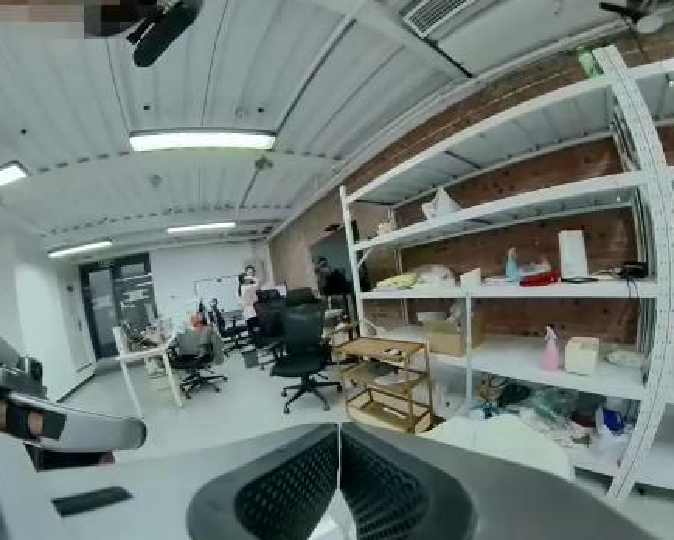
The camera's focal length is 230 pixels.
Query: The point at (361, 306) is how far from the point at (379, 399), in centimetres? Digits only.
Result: 82.9
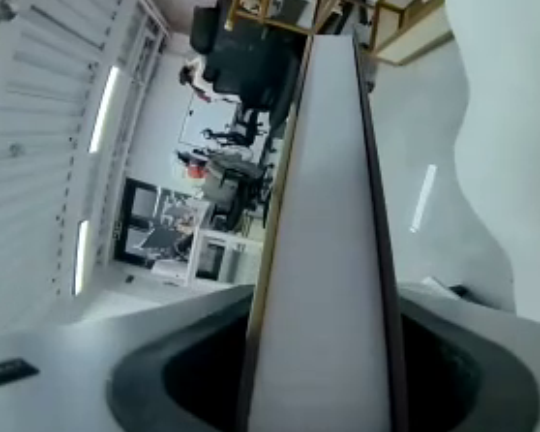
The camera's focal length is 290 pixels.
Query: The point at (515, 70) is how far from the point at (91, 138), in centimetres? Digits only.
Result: 418.5
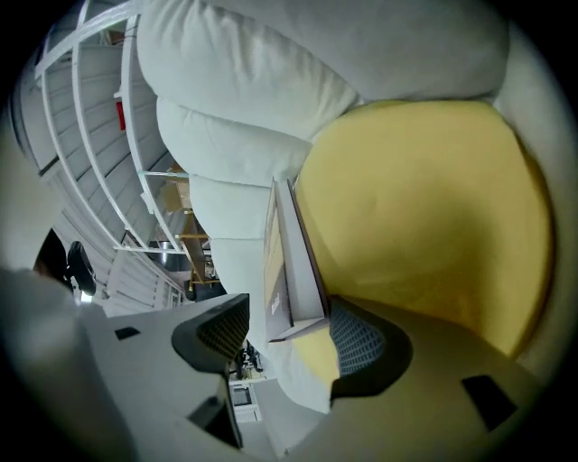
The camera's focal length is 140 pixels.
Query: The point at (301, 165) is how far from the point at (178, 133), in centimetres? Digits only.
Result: 25.0
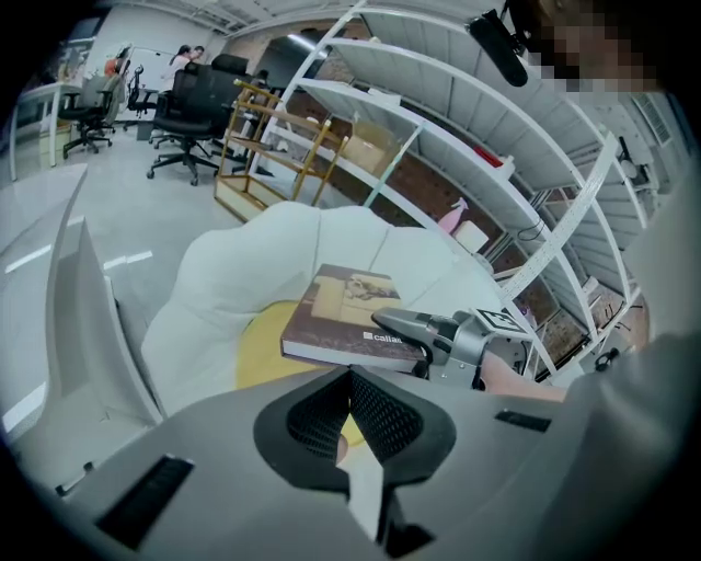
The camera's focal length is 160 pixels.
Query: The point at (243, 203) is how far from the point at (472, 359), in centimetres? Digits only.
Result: 113.5
